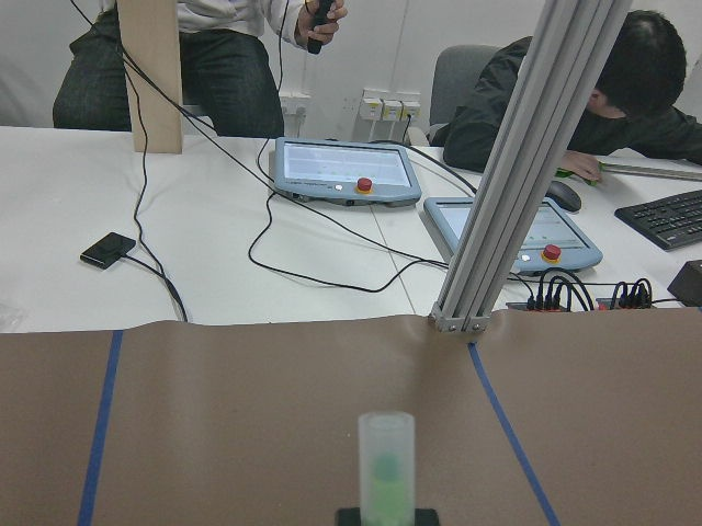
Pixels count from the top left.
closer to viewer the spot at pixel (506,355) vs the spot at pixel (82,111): The spot at pixel (506,355).
